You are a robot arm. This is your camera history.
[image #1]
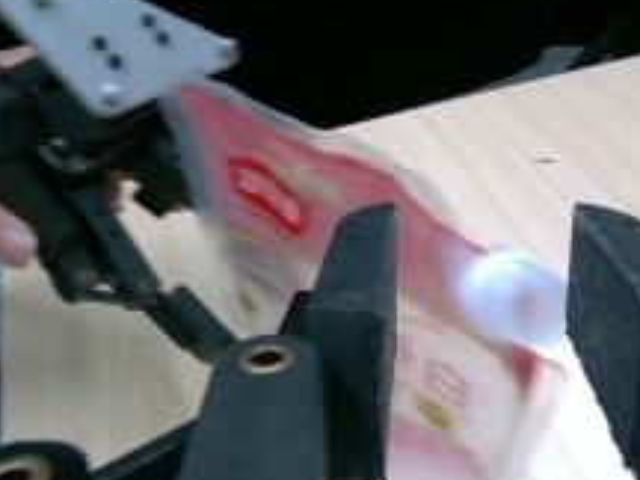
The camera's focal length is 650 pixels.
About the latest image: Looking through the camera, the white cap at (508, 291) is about 13.0 cm away.
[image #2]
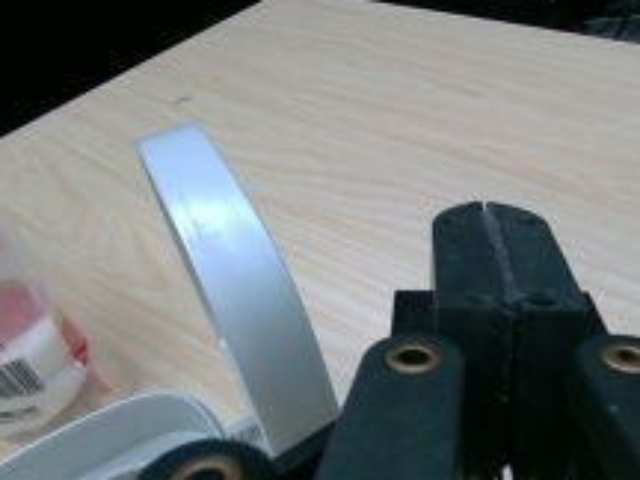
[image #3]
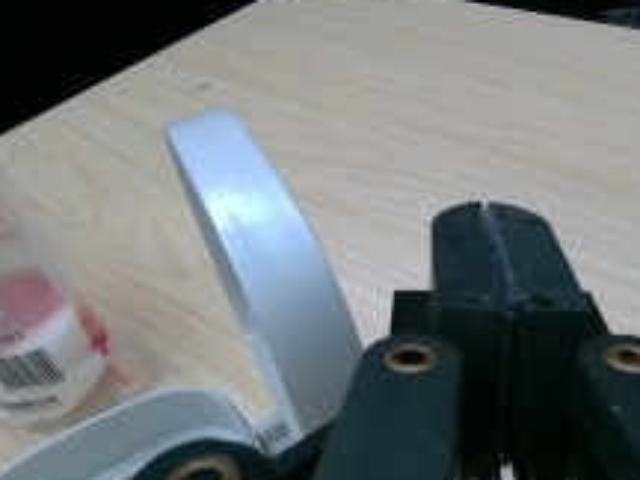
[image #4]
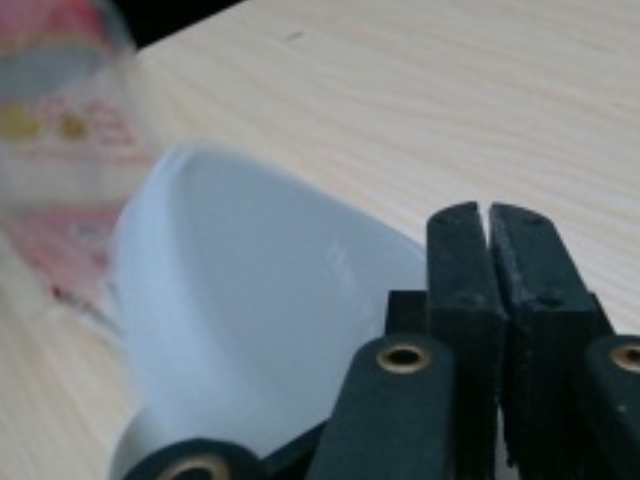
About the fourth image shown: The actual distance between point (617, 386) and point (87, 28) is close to 19.6 cm.
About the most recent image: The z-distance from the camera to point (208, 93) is 49.5 cm.
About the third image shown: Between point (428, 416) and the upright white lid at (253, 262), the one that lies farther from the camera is the upright white lid at (253, 262).
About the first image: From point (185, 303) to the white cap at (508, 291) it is 16.3 cm.
